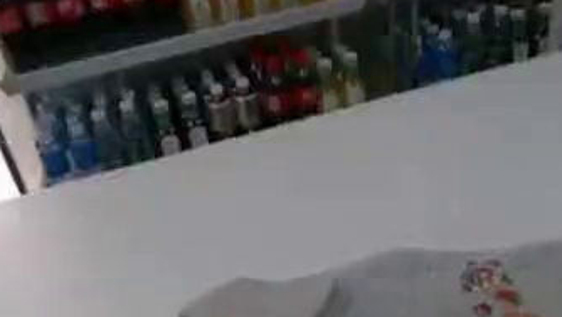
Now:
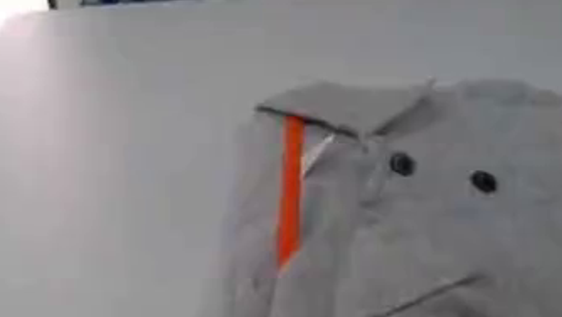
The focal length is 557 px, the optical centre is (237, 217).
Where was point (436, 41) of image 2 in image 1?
[353, 183]
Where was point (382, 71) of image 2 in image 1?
[305, 230]
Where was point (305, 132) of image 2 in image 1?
out of view
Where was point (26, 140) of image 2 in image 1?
out of view
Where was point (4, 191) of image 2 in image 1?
out of view
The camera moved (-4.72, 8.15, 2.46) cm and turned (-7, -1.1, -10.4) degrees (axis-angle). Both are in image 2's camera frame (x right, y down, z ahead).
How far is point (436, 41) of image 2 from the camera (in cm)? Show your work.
Same point in image 1: (353, 183)
Lens distortion: small
Corrected for the turn = (353, 183) rotated by (7, 1.1, 10.4) degrees = (376, 137)
Parallax in y = 137 − 41 = 96 px
Pixels from centre = 137 − 217 = -80 px
Depth = (focal length × move down − pixels from centre × move ahead) ÷ parallax = (557 × 8.15 − (-80) × 2.46) ÷ 96 = (4539.55 − (-196.8)) ÷ 96 = 4736.35 ÷ 96 = 49.3 cm
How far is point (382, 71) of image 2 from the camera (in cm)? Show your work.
Same point in image 1: (305, 230)
Lens distortion: small
Corrected for the turn = (305, 230) rotated by (7, 1.1, 10.4) degrees = (319, 175)
Parallax in y = 175 − 71 = 104 px
Pixels from centre = 175 − 217 = -42 px
Depth = (focal length × move down − pixels from centre × move ahead) ÷ parallax = (557 × 8.15 − (-42) × 2.46) ÷ 104 = (4539.55 − (-103.32)) ÷ 104 = 4642.87 ÷ 104 = 44.6 cm
